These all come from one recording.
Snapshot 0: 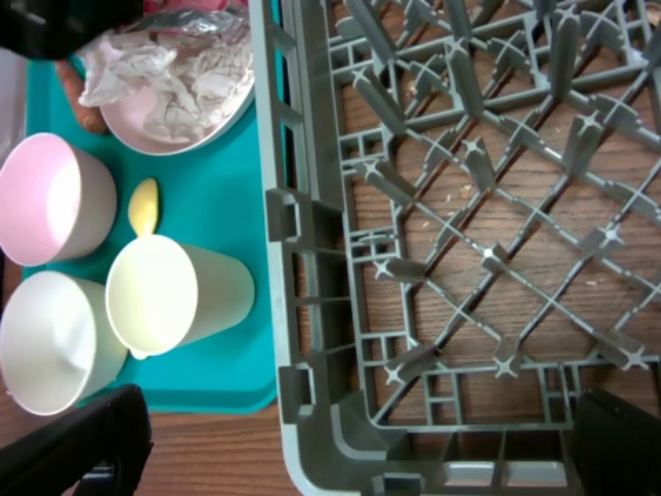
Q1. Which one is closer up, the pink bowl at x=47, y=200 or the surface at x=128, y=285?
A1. the surface at x=128, y=285

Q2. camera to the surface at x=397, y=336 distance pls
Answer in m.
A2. 0.300 m

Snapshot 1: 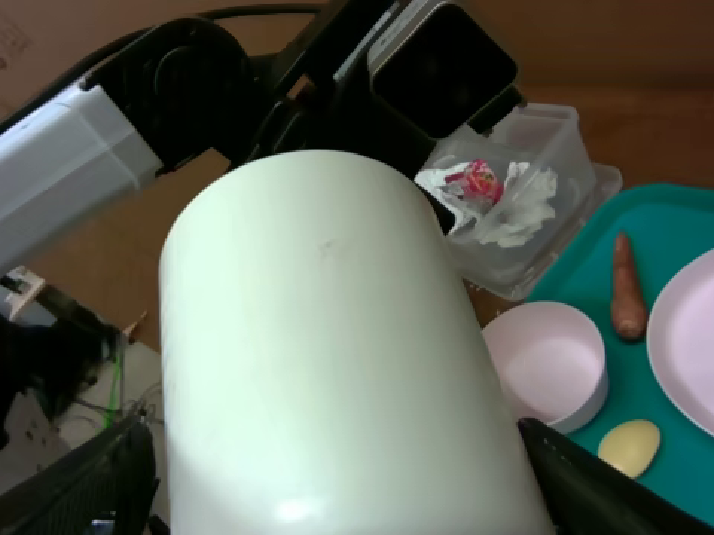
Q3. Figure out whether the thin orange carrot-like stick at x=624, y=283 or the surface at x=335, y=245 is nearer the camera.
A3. the surface at x=335, y=245

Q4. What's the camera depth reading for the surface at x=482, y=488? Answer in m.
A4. 0.069 m

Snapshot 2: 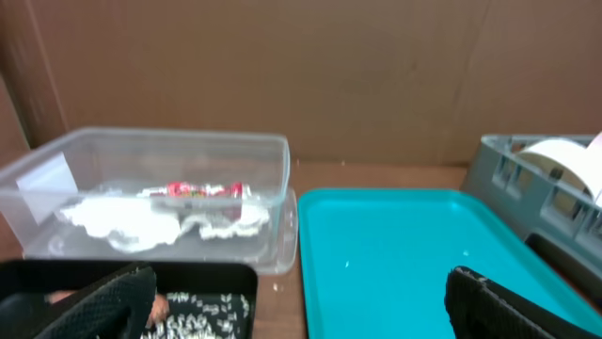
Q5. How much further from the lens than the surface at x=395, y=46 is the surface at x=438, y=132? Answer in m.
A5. 0.082 m

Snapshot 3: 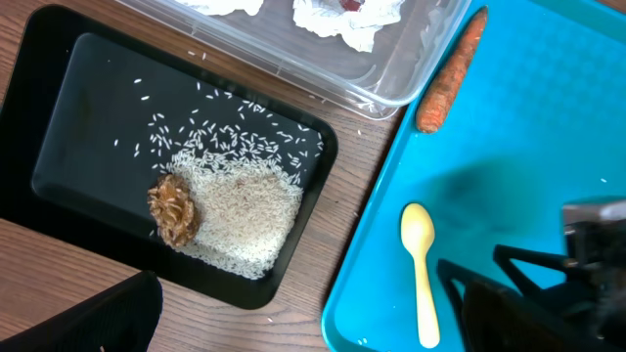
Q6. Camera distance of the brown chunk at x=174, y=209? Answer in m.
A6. 0.293 m

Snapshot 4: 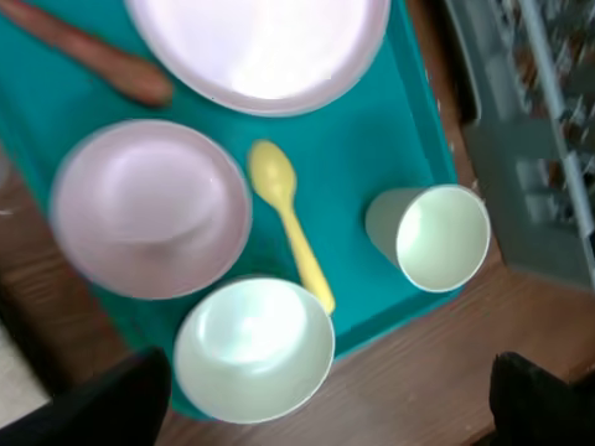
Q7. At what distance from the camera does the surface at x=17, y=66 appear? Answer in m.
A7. 0.282 m

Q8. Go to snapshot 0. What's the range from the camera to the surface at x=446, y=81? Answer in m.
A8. 0.301 m

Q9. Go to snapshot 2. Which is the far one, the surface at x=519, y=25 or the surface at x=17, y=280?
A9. the surface at x=519, y=25

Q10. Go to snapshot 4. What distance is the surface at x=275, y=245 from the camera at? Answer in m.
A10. 0.342 m

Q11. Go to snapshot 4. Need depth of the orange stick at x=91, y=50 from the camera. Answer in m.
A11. 0.268 m

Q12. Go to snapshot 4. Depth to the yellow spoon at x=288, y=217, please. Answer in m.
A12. 0.334 m

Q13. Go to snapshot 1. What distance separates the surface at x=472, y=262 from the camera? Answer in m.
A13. 0.532 m

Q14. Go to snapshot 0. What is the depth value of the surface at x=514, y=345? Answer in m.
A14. 0.227 m

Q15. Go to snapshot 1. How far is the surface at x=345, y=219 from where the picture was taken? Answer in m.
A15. 0.094 m

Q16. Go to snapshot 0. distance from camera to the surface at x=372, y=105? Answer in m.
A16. 0.266 m

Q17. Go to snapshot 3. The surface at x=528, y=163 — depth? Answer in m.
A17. 0.318 m

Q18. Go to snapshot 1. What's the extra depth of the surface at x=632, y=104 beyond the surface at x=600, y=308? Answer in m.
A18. 0.139 m

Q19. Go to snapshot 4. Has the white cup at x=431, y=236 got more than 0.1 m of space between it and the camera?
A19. yes

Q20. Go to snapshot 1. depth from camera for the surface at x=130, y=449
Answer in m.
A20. 0.083 m

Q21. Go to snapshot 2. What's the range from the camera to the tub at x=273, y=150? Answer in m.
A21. 0.463 m

